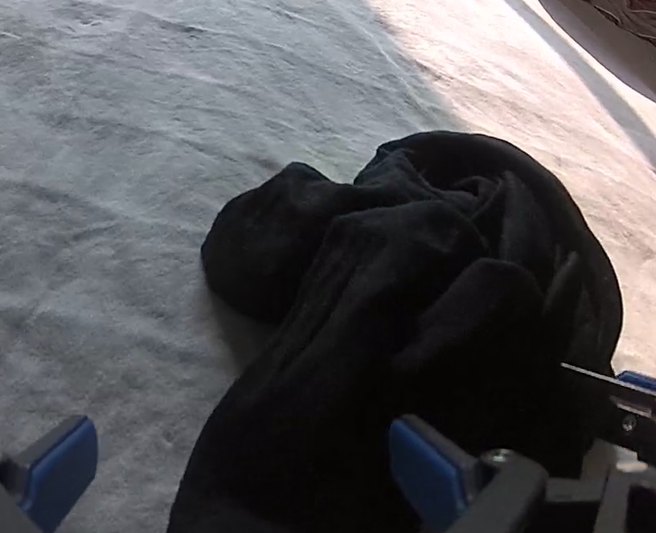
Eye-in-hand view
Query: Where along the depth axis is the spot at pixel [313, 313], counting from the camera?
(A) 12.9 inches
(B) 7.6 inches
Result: (B) 7.6 inches
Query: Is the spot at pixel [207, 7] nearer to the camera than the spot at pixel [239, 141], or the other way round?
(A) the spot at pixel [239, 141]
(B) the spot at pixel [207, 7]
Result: (A) the spot at pixel [239, 141]
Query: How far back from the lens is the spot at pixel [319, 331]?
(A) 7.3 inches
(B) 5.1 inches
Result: (A) 7.3 inches
